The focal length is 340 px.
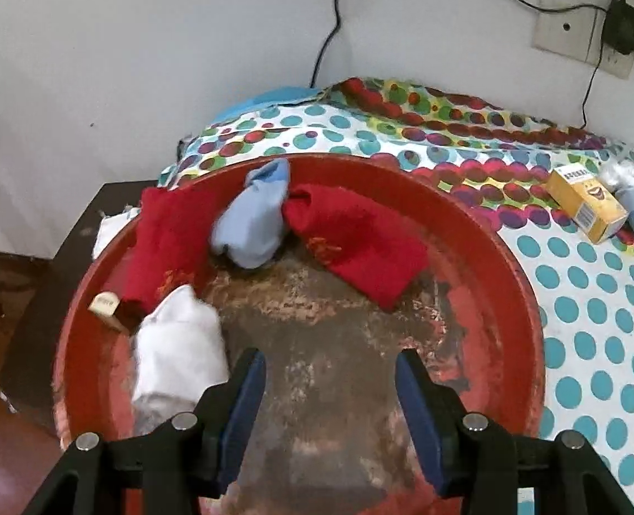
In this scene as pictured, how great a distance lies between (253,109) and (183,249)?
238 millimetres

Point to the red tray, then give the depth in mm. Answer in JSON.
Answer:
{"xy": [497, 270], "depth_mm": 212}

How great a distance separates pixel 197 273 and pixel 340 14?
34.7cm

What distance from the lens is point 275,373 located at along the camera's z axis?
0.684 feet

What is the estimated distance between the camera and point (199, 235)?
232 mm

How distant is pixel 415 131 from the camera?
1.227 feet

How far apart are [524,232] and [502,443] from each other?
257 millimetres

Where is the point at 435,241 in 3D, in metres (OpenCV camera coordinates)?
(0.095, -0.013, 0.264)

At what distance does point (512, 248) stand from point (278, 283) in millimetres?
197

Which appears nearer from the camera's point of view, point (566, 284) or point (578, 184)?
point (566, 284)

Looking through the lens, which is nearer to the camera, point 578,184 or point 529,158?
point 578,184

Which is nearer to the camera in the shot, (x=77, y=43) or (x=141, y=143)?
(x=77, y=43)

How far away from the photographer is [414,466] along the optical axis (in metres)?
0.163

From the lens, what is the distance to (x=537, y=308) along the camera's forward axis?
17.8cm

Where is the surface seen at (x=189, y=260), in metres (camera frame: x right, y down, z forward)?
(-0.088, 0.002, 0.223)

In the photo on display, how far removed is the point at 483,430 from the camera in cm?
6.8

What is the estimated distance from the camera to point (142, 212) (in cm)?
22.1

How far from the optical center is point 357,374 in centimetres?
20.4
